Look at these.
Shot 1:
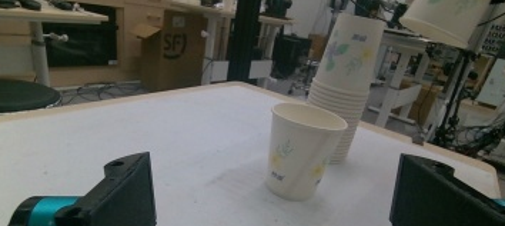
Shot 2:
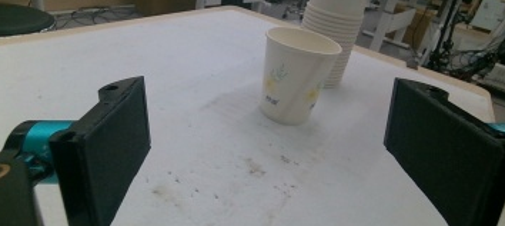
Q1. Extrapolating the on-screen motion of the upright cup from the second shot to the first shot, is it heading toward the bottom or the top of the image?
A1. the bottom

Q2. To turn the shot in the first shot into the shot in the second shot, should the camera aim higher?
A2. no

